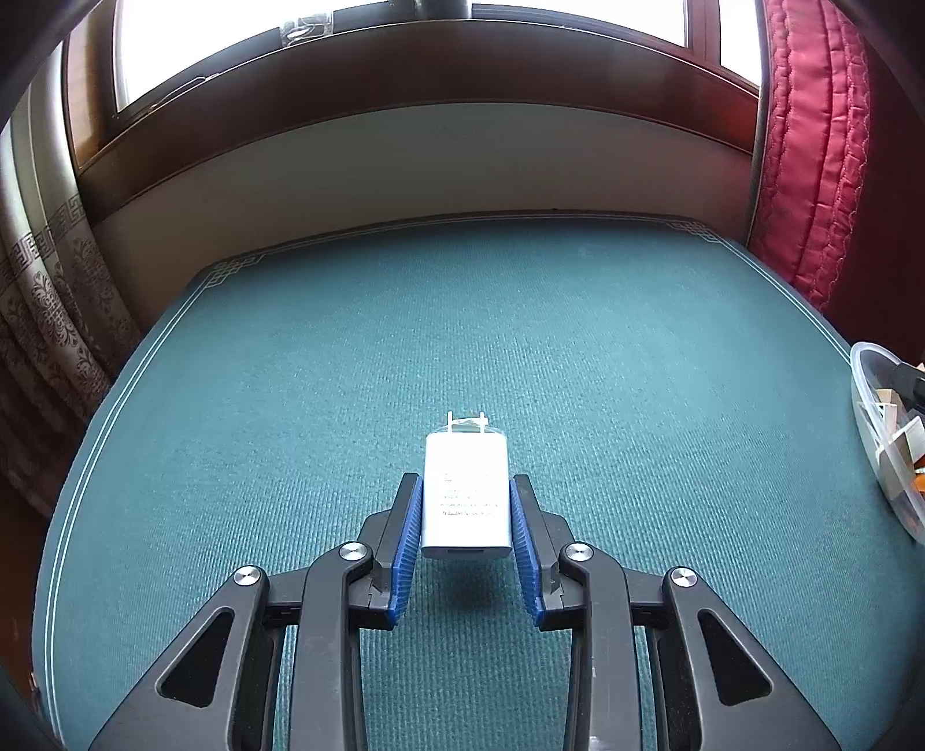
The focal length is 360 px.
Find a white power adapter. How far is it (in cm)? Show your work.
Position in the image: (467, 496)
Opposite edges: (423, 485), (508, 487)
Size in the image = √((508 − 423)² + (487 − 485)²) = 85 px
Physical size ≈ 2.8 cm
Depth = focal length × physical size ÷ size in the image = 360 × 2.8 ÷ 85 = 11.9 cm
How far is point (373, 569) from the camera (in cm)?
7.5
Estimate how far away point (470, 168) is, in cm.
37.3
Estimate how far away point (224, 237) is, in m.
0.379
